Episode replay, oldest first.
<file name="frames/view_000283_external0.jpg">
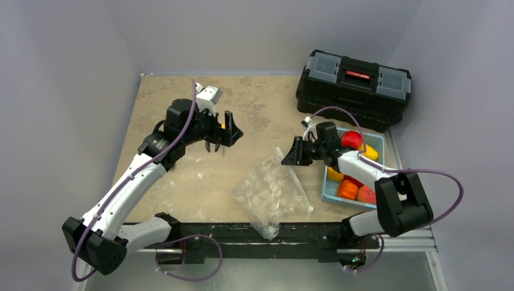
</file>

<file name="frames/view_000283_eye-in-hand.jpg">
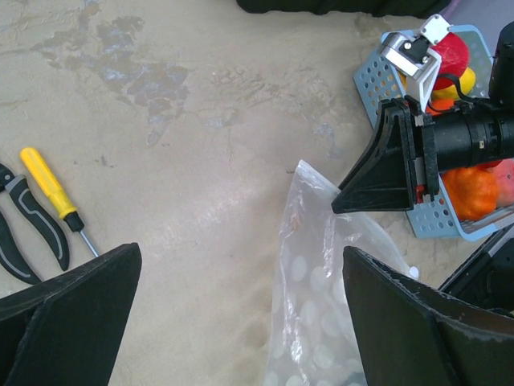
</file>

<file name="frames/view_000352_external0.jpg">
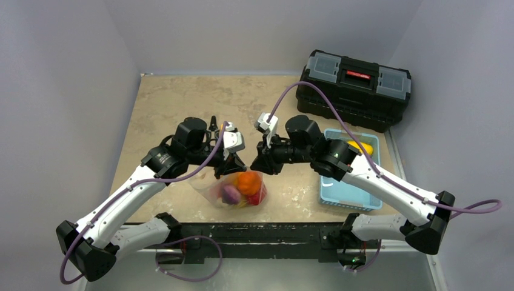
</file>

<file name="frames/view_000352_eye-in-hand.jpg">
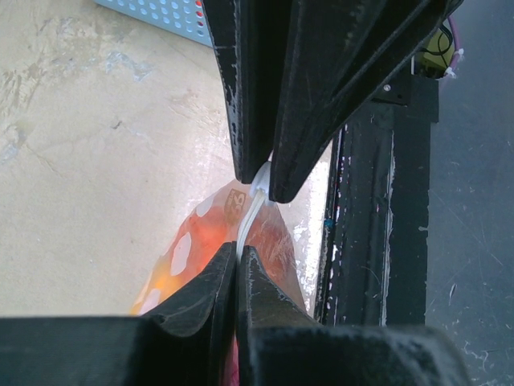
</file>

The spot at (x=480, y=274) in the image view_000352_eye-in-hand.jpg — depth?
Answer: I'd estimate 40.1 cm.
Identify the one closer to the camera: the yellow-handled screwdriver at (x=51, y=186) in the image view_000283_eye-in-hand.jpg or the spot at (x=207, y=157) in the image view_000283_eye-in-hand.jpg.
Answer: The yellow-handled screwdriver at (x=51, y=186) in the image view_000283_eye-in-hand.jpg, it seems.
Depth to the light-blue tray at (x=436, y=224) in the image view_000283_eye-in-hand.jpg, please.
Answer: 46.1 cm, roughly.
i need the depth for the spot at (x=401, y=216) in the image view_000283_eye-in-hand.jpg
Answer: It's roughly 50.9 cm from the lens.
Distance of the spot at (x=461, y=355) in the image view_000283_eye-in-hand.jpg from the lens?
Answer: The camera is 6.3 cm from the spot at (x=461, y=355) in the image view_000283_eye-in-hand.jpg.
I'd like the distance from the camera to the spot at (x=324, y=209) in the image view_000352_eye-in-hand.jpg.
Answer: Maybe 40.6 cm.
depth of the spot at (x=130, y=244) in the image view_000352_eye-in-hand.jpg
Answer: 36.5 cm from the camera.
